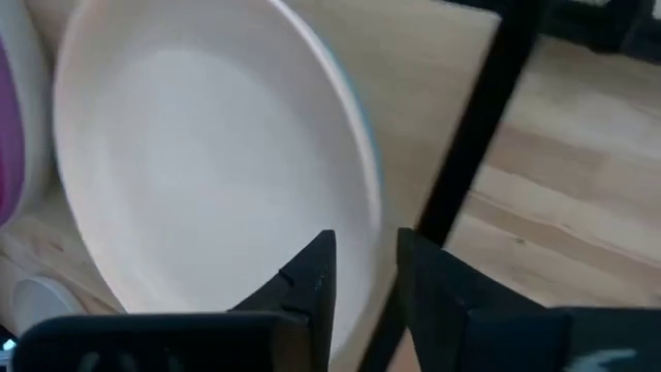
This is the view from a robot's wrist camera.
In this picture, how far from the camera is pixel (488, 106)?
Its depth is about 9.8 cm.

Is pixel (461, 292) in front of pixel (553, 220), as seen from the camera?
Yes

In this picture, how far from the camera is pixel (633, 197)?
About 23.8 cm from the camera.

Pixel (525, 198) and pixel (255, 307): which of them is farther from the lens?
Pixel (525, 198) is farther.

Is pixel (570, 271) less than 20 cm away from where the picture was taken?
No

